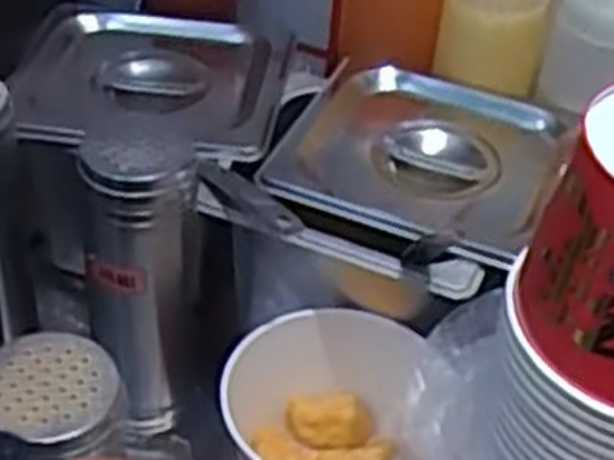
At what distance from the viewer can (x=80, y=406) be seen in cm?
46.4

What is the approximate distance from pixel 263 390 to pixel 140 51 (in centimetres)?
25.4

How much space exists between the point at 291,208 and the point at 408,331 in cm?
9.7

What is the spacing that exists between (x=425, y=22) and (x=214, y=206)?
0.219 m

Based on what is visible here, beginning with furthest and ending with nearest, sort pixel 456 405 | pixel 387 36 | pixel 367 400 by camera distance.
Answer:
pixel 387 36
pixel 367 400
pixel 456 405

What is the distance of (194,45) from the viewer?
791mm

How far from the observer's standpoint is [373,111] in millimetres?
742

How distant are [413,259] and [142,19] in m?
0.300

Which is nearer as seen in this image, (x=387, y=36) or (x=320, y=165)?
(x=320, y=165)

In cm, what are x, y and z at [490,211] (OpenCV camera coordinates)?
(12.0, -1.2, 73.9)

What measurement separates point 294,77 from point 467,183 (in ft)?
0.453

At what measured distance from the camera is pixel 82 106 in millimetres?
721

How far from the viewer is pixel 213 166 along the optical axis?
66.3cm

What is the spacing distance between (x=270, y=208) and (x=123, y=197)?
86mm

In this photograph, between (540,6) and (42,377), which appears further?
(540,6)

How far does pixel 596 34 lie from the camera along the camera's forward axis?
2.272 feet

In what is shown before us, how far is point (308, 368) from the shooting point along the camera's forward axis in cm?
67.8

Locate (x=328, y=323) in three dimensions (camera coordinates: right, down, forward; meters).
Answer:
(0.013, 0.055, 0.660)

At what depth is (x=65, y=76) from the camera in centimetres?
72.9

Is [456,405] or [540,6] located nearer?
[456,405]

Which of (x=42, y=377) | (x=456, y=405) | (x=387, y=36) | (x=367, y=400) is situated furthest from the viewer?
(x=387, y=36)

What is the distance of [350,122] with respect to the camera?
725 mm

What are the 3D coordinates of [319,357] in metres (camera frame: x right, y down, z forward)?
(0.007, 0.076, 0.674)
